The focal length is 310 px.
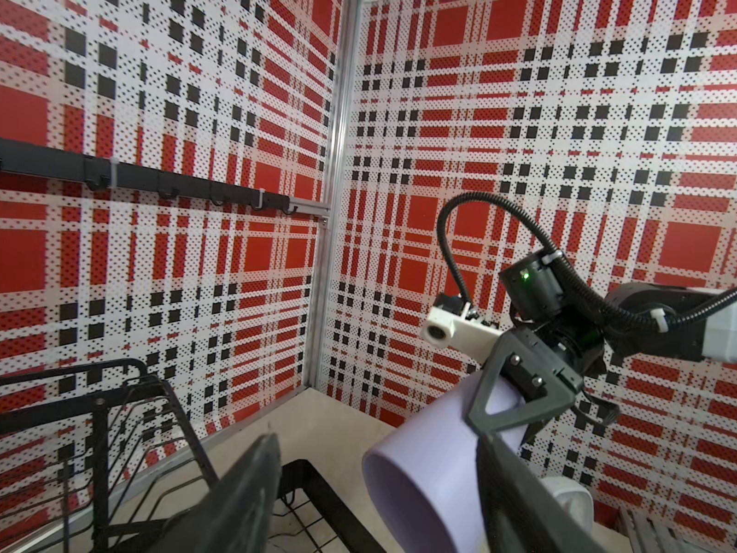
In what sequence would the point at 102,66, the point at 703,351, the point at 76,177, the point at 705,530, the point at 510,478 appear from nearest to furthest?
1. the point at 510,478
2. the point at 703,351
3. the point at 76,177
4. the point at 102,66
5. the point at 705,530

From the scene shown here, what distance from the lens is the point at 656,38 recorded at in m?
0.503

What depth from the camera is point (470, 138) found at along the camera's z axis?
65.6 cm

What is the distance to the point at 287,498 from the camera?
49.6 centimetres

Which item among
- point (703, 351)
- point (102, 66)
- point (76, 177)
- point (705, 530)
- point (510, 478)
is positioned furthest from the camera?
point (705, 530)

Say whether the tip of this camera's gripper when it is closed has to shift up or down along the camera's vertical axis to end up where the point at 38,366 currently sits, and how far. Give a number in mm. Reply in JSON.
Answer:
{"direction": "down", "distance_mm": 59}

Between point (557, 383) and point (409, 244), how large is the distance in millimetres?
532

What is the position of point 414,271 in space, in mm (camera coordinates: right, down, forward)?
(113, -12, 744)

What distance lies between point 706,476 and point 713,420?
3.78 inches

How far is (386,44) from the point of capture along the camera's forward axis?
28.66 inches

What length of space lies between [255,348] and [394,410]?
0.376 m

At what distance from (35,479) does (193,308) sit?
28.7cm

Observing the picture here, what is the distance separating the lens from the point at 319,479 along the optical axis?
1.568 ft

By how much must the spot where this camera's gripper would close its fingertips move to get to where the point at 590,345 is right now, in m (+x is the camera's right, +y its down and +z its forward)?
(0.216, 0.014, 0.204)

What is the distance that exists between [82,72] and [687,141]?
874mm

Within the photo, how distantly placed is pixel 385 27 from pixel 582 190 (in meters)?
0.558

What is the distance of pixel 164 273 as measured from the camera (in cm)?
51.9

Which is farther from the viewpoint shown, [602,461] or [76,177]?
[602,461]

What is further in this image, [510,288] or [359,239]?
[359,239]

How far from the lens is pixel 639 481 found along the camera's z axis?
1.859ft

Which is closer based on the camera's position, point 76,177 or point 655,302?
point 655,302

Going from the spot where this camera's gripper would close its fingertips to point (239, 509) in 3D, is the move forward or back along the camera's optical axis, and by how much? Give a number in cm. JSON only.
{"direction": "back", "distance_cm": 2.4}

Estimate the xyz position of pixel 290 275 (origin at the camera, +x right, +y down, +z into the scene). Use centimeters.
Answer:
(-19.0, -0.2, 77.4)

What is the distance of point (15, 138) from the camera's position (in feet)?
1.119

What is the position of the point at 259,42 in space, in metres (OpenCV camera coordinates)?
(-0.198, -0.398, 0.564)

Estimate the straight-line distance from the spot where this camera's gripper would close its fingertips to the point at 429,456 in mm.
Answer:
123

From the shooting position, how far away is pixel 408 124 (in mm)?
720
